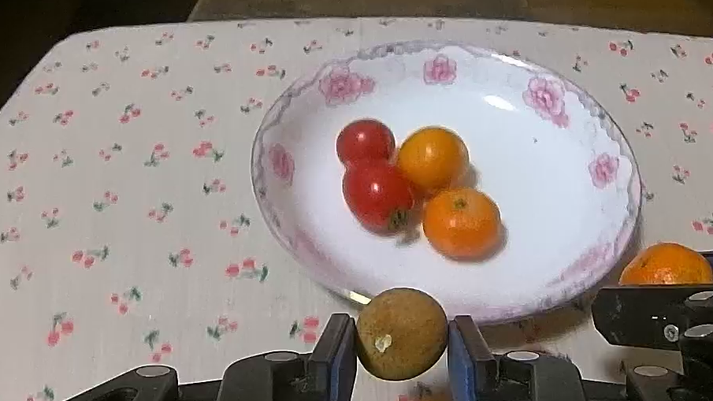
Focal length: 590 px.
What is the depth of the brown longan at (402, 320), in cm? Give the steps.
Actual span ~ 2.5 cm
Edge pixels: (402, 288), (402, 381)
Span in the image = 381 - 288 = 93 px
Depth = focal length * actual span / span in the image = 590 * 2.5 / 93 = 15.9 cm
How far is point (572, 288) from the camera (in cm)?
22.8
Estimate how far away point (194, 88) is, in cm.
35.8
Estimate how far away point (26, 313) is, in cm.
23.5
